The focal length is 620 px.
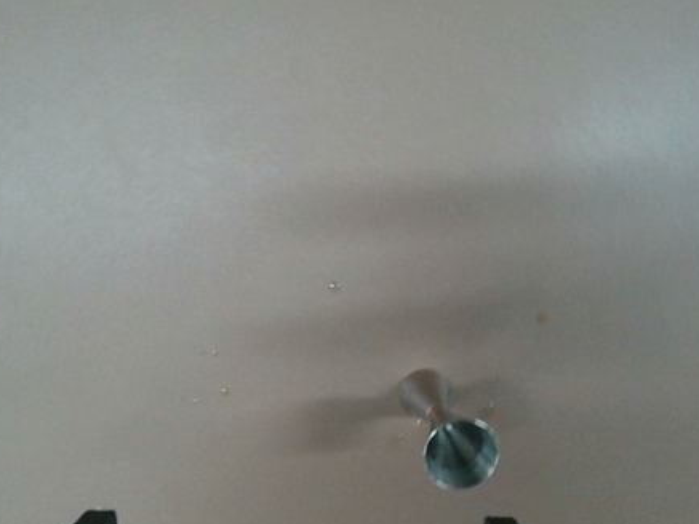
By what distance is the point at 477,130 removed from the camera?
0.48 m

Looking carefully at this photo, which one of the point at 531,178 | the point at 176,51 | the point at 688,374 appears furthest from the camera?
the point at 688,374

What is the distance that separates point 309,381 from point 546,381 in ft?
0.64

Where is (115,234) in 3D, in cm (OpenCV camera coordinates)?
(-17.5, -2.1, 46.3)

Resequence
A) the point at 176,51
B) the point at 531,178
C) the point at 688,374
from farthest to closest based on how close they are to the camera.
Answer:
the point at 688,374 → the point at 531,178 → the point at 176,51

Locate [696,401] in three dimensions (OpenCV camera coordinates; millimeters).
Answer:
(294, 119, 519)

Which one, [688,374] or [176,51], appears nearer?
[176,51]

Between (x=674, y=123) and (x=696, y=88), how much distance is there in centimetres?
3.0

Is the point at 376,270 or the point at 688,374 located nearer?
the point at 376,270

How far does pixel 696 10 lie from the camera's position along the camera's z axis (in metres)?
0.48

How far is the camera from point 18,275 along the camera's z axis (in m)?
0.46

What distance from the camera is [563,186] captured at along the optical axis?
1.600ft

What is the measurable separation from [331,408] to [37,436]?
0.769 feet

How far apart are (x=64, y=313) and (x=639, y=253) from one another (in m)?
0.45

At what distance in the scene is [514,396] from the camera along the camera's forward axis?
19.87 inches

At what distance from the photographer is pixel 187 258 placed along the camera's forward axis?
469 mm

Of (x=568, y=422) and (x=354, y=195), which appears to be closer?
(x=354, y=195)

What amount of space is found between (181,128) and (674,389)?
44.9cm

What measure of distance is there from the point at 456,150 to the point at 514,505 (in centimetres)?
30.1

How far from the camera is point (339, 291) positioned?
482 millimetres

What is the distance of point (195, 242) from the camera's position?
1.537ft

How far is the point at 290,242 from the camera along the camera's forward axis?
474mm

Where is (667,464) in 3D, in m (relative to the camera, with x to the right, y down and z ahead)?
(0.275, 0.175, 0.524)
